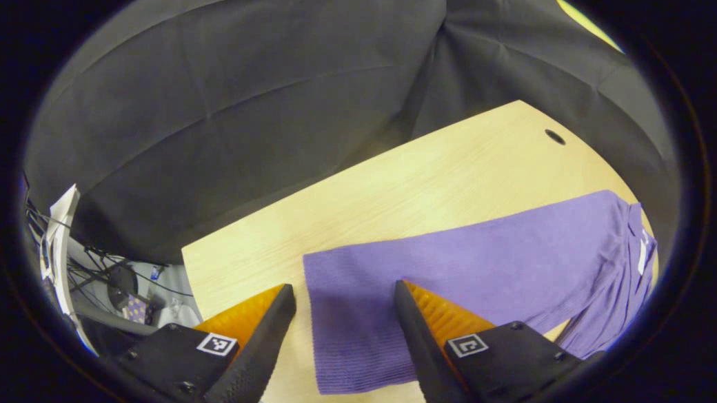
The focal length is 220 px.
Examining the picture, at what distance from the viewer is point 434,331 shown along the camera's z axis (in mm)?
87

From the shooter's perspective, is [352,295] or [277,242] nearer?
[352,295]

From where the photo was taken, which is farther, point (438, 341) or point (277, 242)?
point (277, 242)

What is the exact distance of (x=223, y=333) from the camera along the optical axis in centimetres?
7.4

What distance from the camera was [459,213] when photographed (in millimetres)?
223

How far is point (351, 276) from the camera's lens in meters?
0.178

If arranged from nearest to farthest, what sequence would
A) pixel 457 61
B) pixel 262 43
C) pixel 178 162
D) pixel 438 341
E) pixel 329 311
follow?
pixel 438 341, pixel 329 311, pixel 262 43, pixel 178 162, pixel 457 61

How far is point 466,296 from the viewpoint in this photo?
16.2 centimetres

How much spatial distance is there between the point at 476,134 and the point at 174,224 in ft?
3.173

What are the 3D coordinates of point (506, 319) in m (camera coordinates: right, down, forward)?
(0.137, 0.123, 0.140)

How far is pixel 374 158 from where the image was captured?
0.907 ft

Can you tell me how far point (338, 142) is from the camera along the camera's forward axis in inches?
31.15

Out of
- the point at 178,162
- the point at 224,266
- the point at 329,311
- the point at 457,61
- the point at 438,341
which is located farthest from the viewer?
the point at 457,61

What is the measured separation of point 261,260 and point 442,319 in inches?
6.46

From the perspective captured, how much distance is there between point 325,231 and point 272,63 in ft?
1.834

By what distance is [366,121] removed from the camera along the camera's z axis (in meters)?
0.791

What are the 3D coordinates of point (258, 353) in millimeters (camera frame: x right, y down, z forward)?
(-45, 81, 71)

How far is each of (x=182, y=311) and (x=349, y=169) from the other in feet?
3.189

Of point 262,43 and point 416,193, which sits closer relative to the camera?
point 416,193

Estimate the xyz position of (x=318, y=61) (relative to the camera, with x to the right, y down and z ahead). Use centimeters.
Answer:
(-11.3, -46.8, 51.9)

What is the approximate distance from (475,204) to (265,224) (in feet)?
0.764

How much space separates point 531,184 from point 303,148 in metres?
0.676

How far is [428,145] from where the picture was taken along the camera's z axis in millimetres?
297
